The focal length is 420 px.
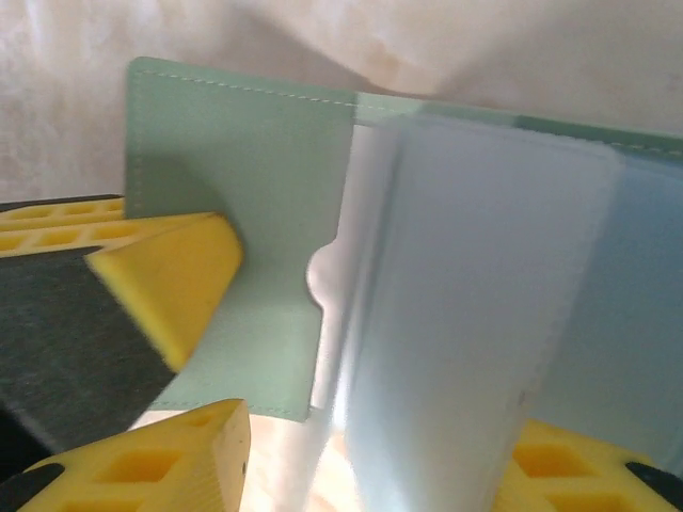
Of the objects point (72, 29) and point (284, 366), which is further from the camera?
point (72, 29)

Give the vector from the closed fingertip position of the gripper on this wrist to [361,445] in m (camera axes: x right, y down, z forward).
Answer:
(0.005, 0.020, 0.032)

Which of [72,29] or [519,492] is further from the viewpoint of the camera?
[72,29]

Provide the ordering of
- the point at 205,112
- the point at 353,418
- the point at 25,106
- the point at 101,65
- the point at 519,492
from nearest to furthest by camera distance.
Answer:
the point at 519,492, the point at 205,112, the point at 353,418, the point at 101,65, the point at 25,106

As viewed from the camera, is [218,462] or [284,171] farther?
[284,171]

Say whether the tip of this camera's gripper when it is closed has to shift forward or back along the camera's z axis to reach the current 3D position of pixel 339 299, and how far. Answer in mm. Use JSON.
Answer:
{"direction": "forward", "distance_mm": 36}

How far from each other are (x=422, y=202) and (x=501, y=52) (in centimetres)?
3.7

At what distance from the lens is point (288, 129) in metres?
0.112

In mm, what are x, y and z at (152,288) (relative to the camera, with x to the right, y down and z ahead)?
(-43, 6, 94)

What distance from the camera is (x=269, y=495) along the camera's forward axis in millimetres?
174

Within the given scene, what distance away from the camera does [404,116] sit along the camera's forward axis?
0.105m

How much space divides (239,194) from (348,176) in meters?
0.031

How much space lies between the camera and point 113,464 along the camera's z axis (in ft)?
0.221

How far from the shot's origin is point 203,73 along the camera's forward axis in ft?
0.347

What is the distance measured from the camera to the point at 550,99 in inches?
3.40

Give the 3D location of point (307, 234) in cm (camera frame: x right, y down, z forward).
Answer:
(-1.0, -0.8, 12.3)

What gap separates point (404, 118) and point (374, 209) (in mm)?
25

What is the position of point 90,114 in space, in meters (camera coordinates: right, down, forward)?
(-0.125, -0.073, 0.207)

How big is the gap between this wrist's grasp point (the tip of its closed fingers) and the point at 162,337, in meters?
0.046

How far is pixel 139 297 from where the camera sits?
0.092 m

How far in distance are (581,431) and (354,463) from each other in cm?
7.2

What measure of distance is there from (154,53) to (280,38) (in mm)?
70

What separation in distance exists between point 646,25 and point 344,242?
82mm

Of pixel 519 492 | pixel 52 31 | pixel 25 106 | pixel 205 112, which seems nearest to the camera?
pixel 519 492

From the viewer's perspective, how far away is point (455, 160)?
0.082m

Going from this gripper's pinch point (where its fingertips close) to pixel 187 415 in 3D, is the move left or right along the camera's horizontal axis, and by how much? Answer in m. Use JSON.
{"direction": "left", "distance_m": 0.031}

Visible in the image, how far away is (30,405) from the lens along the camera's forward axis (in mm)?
89
